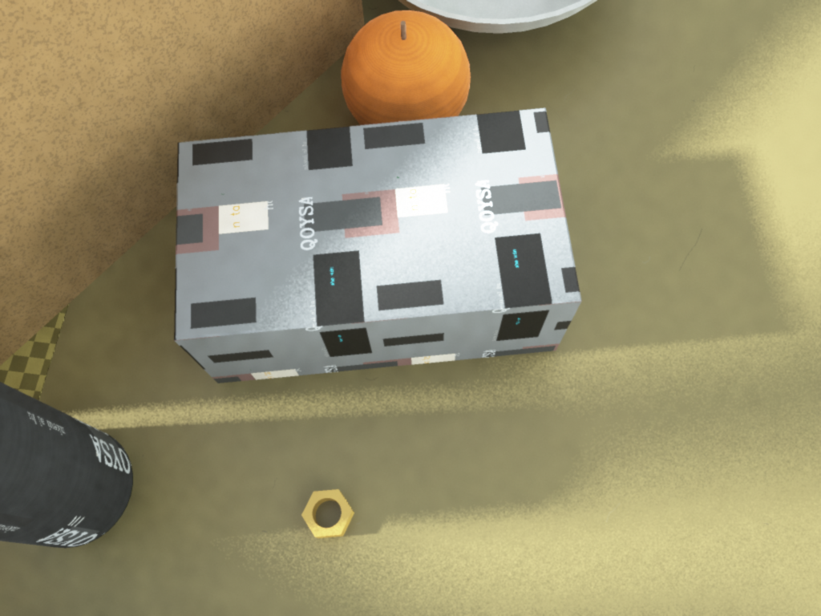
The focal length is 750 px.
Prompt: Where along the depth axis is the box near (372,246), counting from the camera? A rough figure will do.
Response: Roughly 0.31 m

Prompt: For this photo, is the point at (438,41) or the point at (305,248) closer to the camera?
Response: The point at (305,248)

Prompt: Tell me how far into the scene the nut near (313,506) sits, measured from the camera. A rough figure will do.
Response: Roughly 0.33 m

